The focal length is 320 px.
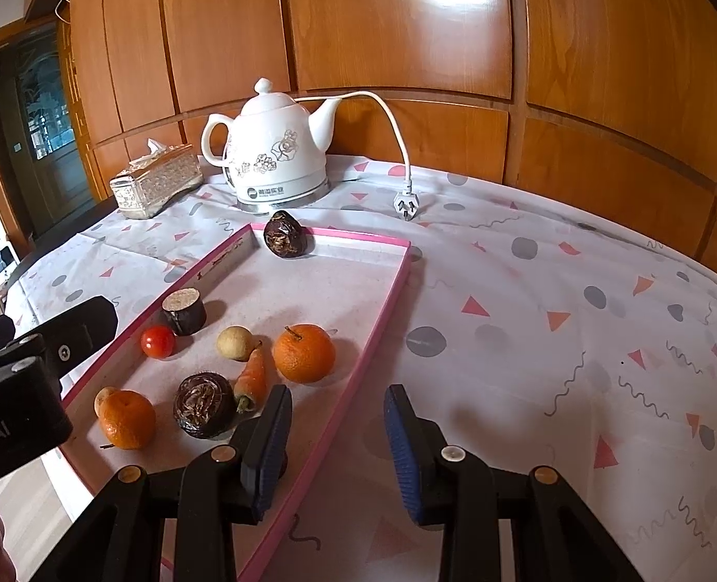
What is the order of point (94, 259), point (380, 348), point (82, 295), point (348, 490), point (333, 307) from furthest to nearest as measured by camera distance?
point (94, 259) > point (82, 295) > point (333, 307) > point (380, 348) > point (348, 490)

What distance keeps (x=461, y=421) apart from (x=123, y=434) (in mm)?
208

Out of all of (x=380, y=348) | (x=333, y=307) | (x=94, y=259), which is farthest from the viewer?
(x=94, y=259)

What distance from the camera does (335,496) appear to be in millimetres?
145

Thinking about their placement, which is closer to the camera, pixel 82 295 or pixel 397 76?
pixel 82 295

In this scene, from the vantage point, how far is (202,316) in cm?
24.9

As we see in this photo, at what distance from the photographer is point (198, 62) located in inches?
20.36

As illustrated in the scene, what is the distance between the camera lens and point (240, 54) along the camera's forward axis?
479 millimetres

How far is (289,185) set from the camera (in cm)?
42.7

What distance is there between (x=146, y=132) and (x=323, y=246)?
0.836m

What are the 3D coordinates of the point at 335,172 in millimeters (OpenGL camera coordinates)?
(-36, 200, -510)

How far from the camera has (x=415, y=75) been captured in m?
0.400

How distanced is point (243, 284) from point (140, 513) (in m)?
0.264

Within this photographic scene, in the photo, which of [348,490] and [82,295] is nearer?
[348,490]

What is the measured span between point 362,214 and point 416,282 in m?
0.117

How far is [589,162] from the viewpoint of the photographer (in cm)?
35.1

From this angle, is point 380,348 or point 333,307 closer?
point 380,348

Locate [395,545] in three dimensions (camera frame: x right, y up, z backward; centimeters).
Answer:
(2.1, -12.7, -12.3)

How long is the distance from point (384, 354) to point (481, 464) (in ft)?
0.508

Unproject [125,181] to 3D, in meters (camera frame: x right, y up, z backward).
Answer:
(-0.424, 0.211, -0.451)

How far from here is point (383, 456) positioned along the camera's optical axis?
0.539ft

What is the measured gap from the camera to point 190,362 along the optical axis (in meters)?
0.219

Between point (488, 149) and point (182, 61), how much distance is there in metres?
0.697
